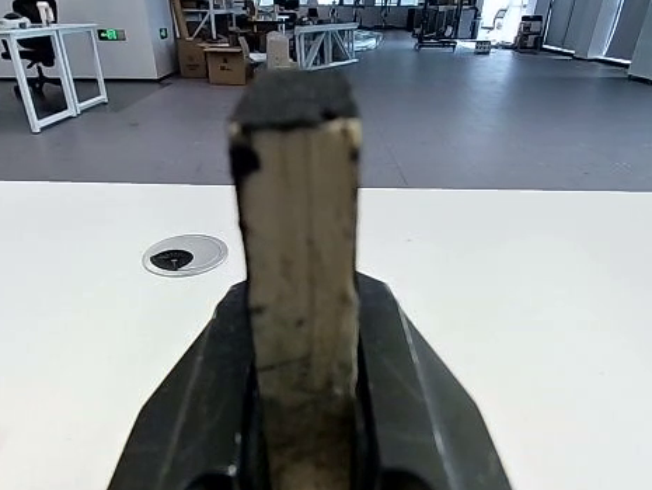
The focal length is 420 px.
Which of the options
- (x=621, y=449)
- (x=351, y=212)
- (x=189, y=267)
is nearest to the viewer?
(x=351, y=212)

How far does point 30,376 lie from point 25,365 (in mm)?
10

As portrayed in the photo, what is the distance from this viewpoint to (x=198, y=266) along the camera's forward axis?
0.282 m

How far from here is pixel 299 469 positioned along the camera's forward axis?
61 millimetres

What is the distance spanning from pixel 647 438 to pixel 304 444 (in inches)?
7.51

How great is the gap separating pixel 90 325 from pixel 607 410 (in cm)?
26.4

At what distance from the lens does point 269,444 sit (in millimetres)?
60

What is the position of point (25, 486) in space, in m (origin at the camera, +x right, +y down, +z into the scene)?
(-0.111, 0.089, 0.151)

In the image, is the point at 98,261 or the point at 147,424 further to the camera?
the point at 98,261

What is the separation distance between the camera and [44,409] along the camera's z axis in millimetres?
185

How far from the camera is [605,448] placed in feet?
0.577

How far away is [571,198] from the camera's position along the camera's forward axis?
14.80 inches

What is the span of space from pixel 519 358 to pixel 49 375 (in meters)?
0.234

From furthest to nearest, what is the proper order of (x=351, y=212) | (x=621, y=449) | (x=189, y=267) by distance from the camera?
(x=189, y=267)
(x=621, y=449)
(x=351, y=212)

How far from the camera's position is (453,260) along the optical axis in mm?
295

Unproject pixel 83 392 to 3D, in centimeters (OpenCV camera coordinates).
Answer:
(-11.4, 6.9, 19.4)

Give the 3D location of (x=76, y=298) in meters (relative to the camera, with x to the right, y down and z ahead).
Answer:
(-0.153, 0.033, 0.255)

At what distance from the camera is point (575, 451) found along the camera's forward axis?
0.174 meters

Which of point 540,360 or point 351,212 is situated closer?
point 351,212

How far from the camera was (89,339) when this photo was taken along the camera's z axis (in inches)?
8.90

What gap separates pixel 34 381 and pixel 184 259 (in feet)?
0.372

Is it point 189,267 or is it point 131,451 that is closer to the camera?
point 131,451

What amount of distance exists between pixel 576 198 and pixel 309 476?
39.0cm
